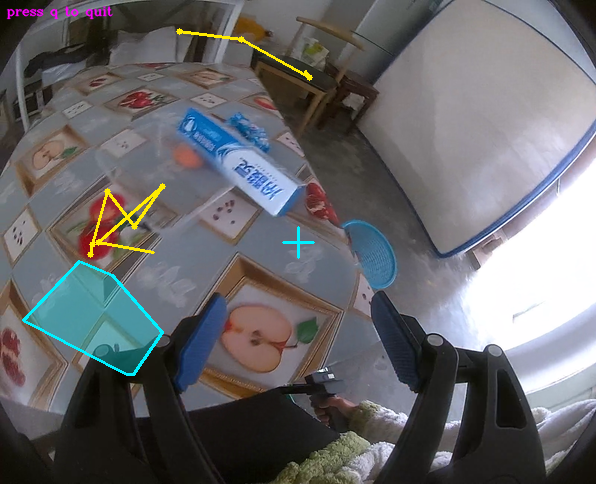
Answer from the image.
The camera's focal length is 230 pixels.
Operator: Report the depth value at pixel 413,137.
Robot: Approximately 136.2 centimetres
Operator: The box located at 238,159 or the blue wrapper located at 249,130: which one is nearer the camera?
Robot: The box
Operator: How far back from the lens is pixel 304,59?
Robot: Approximately 152.9 centimetres
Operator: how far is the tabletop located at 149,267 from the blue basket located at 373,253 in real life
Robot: Approximately 76.0 centimetres
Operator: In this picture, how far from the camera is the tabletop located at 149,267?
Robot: Approximately 18.7 centimetres
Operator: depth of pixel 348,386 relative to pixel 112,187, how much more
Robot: Approximately 45.4 centimetres
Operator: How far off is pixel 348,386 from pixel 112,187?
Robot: Approximately 83.9 centimetres
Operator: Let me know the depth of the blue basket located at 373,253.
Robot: Approximately 81.9 centimetres
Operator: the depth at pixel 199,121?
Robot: Approximately 25.9 centimetres
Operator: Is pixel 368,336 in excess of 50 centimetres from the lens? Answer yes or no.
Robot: No
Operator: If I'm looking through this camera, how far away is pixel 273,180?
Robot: Approximately 25.2 centimetres
